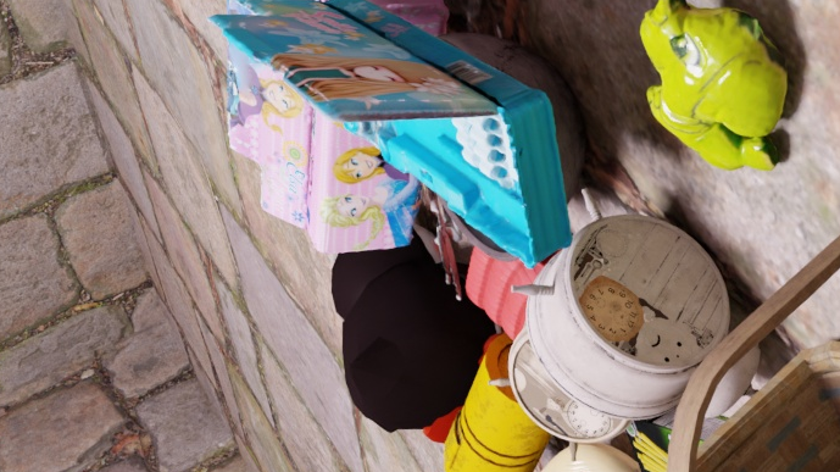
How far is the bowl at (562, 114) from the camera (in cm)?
68.3
